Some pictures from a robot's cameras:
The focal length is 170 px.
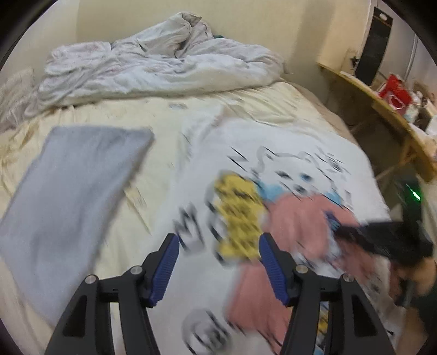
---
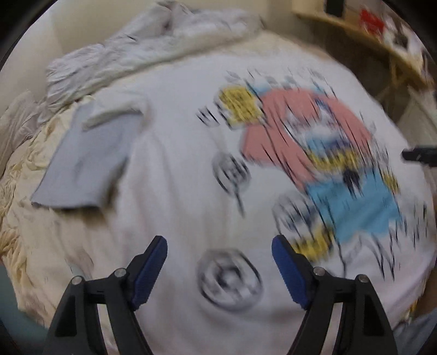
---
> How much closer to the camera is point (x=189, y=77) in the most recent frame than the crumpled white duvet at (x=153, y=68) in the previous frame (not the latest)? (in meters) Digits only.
0.093
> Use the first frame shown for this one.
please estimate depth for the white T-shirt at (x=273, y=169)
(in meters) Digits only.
0.283
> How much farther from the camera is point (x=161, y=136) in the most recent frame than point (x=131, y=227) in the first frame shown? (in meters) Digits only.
0.057
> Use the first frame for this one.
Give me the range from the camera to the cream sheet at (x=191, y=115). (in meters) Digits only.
0.358
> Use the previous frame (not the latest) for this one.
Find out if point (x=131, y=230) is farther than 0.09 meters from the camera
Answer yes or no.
yes
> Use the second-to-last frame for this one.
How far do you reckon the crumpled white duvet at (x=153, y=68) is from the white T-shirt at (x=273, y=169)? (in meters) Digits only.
0.507
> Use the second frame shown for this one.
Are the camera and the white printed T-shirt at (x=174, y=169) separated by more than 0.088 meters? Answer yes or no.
yes
